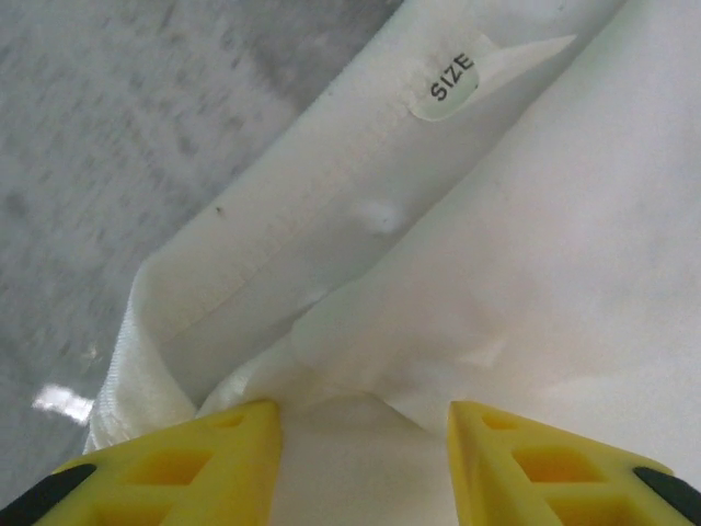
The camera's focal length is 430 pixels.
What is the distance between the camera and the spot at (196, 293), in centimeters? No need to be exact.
~9 centimeters.
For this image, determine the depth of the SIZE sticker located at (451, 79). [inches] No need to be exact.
~4 inches.
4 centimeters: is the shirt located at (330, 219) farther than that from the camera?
Yep.
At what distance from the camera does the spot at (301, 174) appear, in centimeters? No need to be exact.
~9 centimeters.
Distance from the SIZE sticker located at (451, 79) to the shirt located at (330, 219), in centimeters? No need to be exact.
~4 centimeters.
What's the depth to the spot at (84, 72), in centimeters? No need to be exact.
~8 centimeters.
